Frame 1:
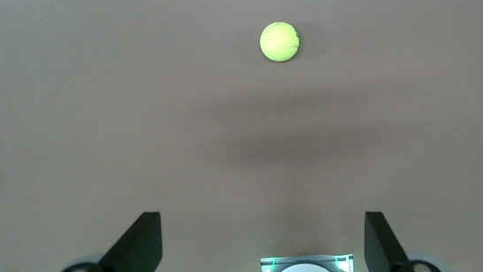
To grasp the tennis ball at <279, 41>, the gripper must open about 67 mm.
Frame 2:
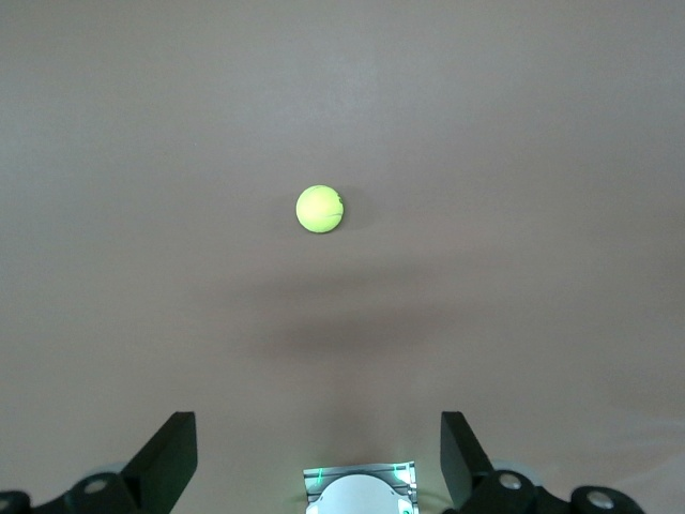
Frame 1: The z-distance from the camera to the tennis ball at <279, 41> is 574 mm.
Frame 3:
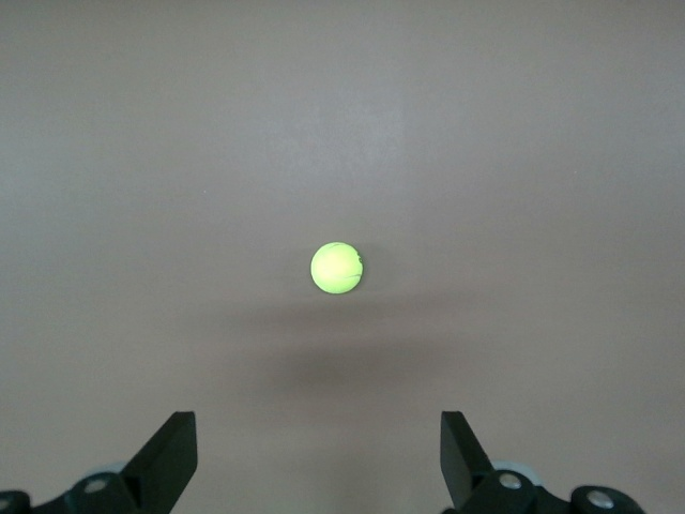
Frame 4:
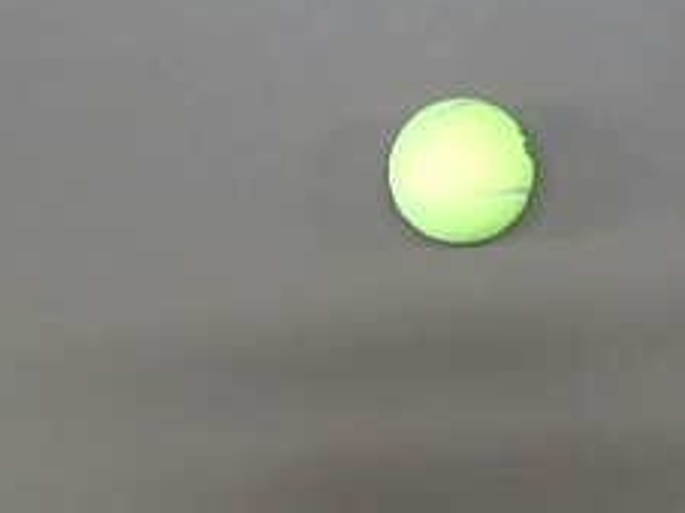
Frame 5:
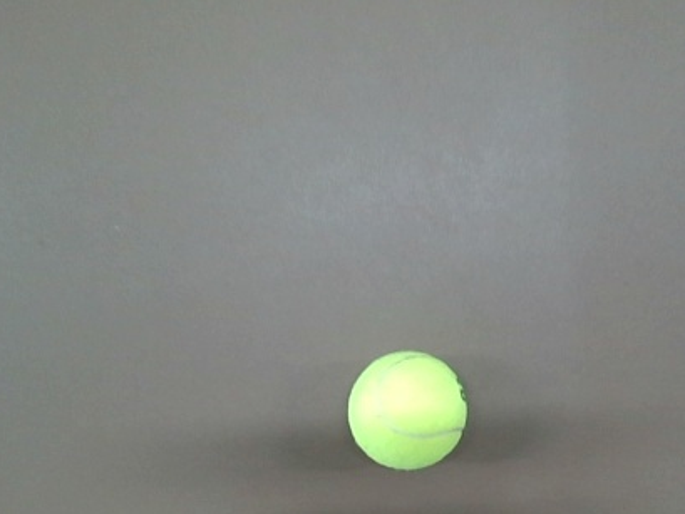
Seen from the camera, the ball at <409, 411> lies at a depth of 355 mm.
